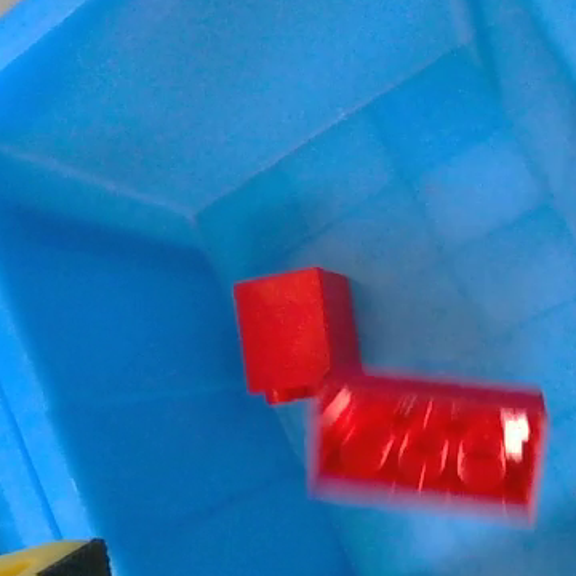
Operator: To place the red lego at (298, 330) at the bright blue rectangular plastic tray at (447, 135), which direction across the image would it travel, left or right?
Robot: Right.
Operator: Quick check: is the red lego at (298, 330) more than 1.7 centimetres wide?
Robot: Yes.
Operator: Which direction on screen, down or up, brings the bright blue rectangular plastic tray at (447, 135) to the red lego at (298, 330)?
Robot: Down.
